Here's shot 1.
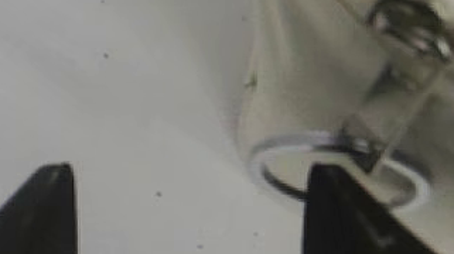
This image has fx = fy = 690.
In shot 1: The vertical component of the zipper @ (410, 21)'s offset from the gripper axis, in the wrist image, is 3.9 centimetres up.
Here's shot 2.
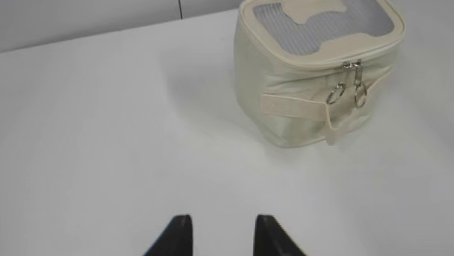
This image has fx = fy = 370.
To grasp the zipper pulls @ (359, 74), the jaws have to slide right.
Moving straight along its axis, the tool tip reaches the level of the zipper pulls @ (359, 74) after 28.9 centimetres.
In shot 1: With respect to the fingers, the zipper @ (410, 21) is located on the right.
